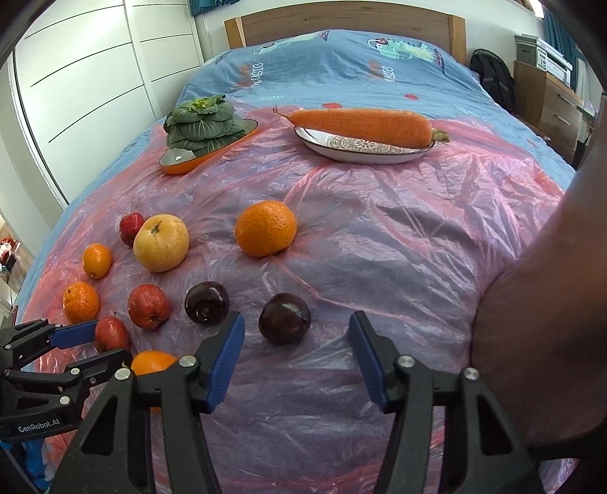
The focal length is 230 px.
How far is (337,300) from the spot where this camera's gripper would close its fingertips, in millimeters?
25

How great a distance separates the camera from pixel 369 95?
1.505 feet

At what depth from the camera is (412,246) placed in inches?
5.65

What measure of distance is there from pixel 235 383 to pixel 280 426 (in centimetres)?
3.6

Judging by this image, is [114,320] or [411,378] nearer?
[411,378]

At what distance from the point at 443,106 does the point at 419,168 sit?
42.3cm

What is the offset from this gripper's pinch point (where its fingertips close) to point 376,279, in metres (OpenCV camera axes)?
(0.047, -0.022, 0.007)

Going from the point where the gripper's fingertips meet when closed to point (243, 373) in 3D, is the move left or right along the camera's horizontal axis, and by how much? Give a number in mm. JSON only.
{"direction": "left", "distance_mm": 31}

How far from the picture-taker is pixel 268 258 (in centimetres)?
16.6

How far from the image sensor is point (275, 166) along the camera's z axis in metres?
0.242

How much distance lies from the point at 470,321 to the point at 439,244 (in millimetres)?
58

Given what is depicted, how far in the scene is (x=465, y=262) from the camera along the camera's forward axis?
0.134 metres

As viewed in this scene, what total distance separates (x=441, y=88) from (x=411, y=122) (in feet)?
2.447

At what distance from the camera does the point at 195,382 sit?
0.068 meters

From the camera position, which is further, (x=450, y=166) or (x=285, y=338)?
(x=450, y=166)

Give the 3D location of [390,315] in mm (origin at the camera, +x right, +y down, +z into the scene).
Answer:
(54, 34, 124)

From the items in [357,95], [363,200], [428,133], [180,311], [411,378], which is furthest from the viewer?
[357,95]

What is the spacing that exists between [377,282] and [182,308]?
133mm

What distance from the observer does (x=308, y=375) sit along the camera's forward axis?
0.363 feet

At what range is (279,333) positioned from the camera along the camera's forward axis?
0.391ft

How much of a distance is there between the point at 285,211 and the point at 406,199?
9.7 centimetres

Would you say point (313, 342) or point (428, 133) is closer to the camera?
point (313, 342)

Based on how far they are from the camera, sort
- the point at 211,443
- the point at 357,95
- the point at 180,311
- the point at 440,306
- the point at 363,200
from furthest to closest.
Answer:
1. the point at 357,95
2. the point at 363,200
3. the point at 180,311
4. the point at 440,306
5. the point at 211,443

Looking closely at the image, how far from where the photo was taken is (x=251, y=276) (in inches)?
6.22

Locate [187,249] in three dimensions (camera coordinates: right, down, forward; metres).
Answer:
(-0.096, -0.005, 0.189)

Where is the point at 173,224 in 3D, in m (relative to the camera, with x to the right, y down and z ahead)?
(-0.104, -0.026, 0.177)

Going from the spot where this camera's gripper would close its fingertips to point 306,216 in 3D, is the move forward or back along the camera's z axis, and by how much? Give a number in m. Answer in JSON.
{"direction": "forward", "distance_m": 0.055}
